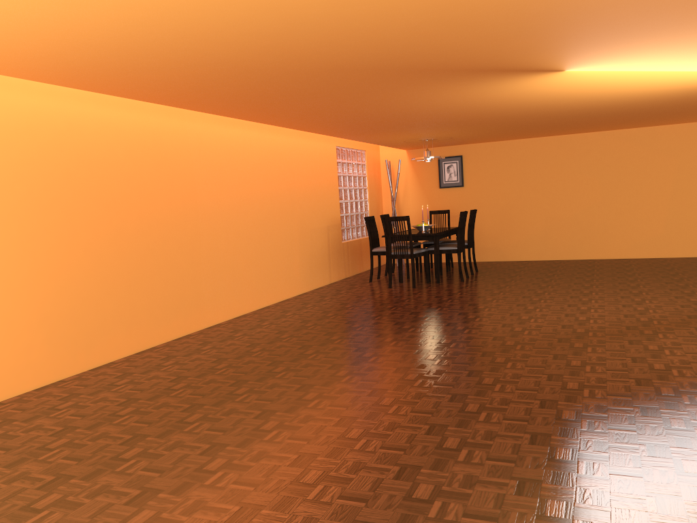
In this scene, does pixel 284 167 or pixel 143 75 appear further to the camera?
pixel 284 167

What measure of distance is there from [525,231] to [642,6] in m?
6.24

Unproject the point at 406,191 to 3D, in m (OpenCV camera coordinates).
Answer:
(0.88, -1.07, 9.18)

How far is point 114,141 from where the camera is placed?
13.8ft

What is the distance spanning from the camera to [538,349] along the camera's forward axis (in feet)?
12.4

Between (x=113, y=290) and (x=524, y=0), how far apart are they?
319cm

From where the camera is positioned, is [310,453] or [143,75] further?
[143,75]

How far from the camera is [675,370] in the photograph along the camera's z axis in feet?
10.4

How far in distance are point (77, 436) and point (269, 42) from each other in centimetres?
199

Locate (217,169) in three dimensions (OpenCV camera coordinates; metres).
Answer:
(-1.16, -0.81, 5.34)

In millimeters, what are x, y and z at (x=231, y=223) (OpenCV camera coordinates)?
(-1069, -346, 5528)

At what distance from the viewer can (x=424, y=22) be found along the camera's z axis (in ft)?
8.33

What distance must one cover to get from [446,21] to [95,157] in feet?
8.59

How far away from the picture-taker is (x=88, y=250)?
3986 mm

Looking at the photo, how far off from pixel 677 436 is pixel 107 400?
2.75 metres

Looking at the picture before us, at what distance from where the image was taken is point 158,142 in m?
4.64

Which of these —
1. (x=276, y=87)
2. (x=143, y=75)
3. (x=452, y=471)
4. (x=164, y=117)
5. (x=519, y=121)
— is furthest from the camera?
(x=519, y=121)

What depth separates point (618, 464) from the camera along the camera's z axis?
2.14 meters

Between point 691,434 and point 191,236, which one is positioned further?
point 191,236

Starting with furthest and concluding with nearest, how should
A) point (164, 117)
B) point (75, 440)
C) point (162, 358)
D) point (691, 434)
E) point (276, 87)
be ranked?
point (164, 117) → point (162, 358) → point (276, 87) → point (75, 440) → point (691, 434)

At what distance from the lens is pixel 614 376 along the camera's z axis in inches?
123

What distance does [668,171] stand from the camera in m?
7.80

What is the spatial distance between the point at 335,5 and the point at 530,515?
73.6 inches
